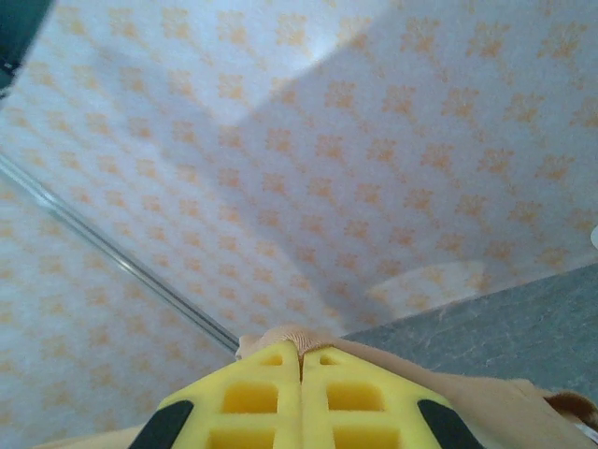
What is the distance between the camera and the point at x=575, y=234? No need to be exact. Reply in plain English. Its depth is about 66 cm.
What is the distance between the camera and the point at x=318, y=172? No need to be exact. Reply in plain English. Its depth is about 69 cm.
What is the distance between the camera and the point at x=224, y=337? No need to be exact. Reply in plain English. Its depth is about 109 cm.
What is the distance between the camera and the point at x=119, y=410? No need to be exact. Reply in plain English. Its depth is about 82 cm.
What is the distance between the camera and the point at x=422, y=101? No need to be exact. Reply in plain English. Its depth is about 57 cm.
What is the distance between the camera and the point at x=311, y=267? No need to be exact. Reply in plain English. Its depth is about 86 cm.
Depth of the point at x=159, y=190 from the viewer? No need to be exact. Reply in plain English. About 80 cm from the camera.
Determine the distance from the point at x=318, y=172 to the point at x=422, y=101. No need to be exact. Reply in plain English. Roughly 22 cm in a straight line.
